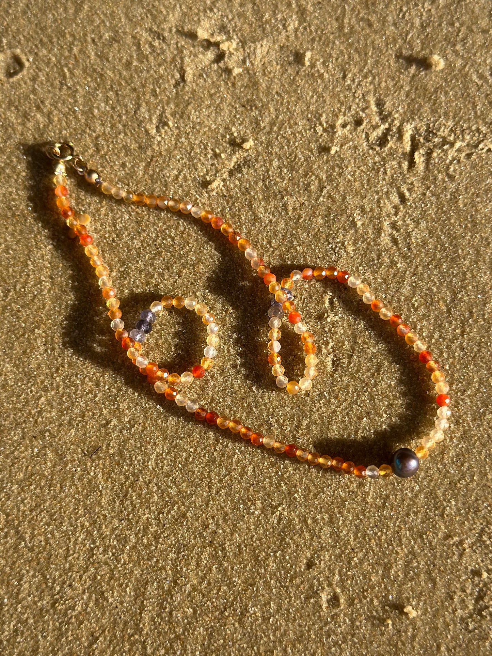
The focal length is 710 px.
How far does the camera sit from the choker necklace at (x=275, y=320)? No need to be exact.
Around 191 millimeters.
